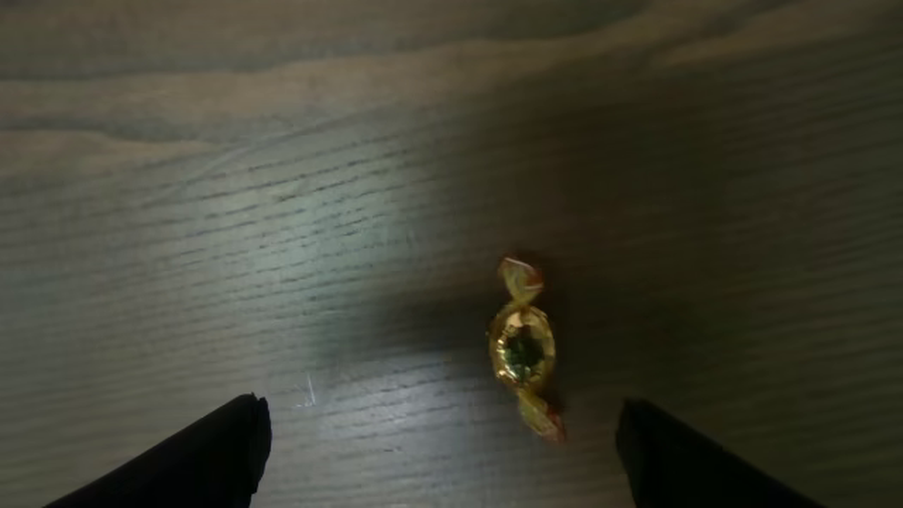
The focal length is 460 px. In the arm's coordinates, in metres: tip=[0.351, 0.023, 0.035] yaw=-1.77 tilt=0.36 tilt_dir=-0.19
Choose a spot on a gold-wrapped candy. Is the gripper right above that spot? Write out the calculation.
Gold-wrapped candy: at (522, 340)
Going straight down, the gripper lands at: (452, 330)
Error right in the picture: about 0.021 m
Error up in the picture: about 0.002 m
Picture right, in the arm's axes = (cos(yaw), sin(yaw)) = (cos(-1.77), sin(-1.77)) = (-0.198, -0.980)
Picture up, in the arm's axes = (-sin(yaw), cos(yaw)) = (0.980, -0.198)
Move = error right * picture right + error up * picture up = 0.021 * (-0.198, -0.980) + 0.002 * (0.980, -0.198) = (-0.002, -0.021) m
New position = tip + move = (0.351, 0.023) + (-0.002, -0.021) = (0.349, 0.002) m
Distance to move = sqrt((-0.002)^2 + (-0.021)^2) = 0.021 m
Lined up (within 0.02 m)? 0.021 >= 0.02, so no
